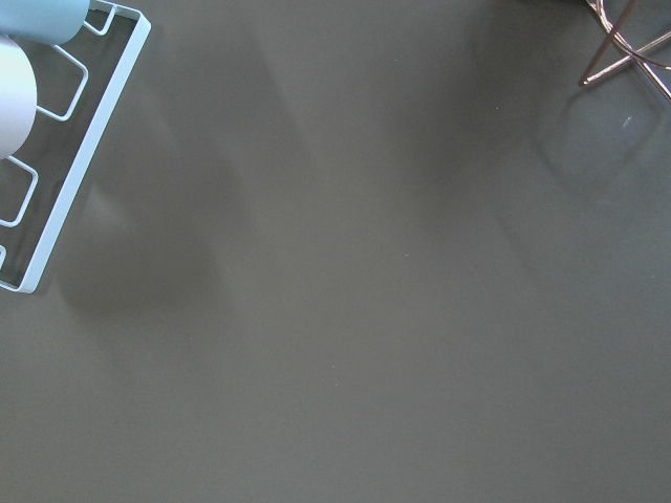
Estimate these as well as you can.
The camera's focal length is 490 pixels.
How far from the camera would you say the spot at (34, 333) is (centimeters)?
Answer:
Somewhere near 34.7 centimeters.
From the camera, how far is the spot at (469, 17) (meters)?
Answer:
Roughly 0.341 meters from the viewpoint.
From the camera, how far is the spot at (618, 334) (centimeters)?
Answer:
Roughly 29.3 centimeters from the viewpoint.
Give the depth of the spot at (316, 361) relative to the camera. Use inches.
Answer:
Roughly 12.4 inches.
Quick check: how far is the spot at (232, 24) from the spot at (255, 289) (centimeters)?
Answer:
I'd say 20.2 centimeters.
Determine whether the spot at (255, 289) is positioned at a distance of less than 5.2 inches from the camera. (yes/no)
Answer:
no
